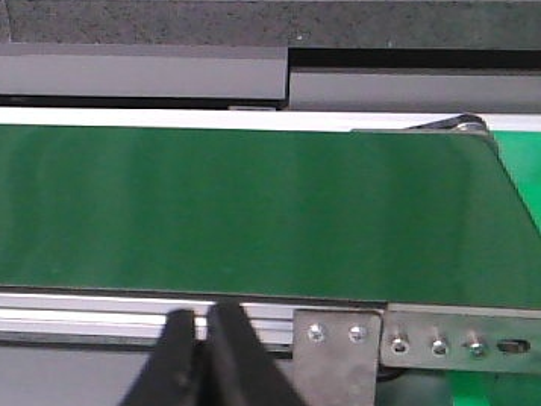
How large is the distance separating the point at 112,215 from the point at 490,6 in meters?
0.36

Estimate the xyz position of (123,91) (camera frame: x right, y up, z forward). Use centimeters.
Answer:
(-12.4, 9.4, 61.7)

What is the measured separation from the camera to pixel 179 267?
1.038ft

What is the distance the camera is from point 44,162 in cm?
39.1

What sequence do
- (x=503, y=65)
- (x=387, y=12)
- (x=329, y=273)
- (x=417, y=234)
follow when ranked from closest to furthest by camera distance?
(x=329, y=273) → (x=417, y=234) → (x=387, y=12) → (x=503, y=65)

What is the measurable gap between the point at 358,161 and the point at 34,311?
0.614 ft

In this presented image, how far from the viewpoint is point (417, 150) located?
415mm

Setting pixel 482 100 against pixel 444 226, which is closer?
pixel 444 226

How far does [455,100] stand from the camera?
628mm

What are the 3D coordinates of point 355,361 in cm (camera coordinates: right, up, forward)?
(3.4, -6.3, 31.0)

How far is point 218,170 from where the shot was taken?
38.9cm

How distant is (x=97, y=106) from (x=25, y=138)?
0.22 metres

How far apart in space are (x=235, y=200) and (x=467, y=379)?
12.9cm

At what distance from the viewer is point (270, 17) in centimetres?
57.3

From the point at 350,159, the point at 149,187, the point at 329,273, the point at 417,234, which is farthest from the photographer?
the point at 350,159

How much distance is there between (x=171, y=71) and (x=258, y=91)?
7.4cm

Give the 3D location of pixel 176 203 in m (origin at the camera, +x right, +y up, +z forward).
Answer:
(-0.046, 0.000, 0.360)

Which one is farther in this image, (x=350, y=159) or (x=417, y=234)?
(x=350, y=159)

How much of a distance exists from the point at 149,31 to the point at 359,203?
0.29 metres

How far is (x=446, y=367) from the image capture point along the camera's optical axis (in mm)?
304

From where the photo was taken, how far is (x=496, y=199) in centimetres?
37.4

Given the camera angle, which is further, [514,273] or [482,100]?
[482,100]

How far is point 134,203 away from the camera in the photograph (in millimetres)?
359
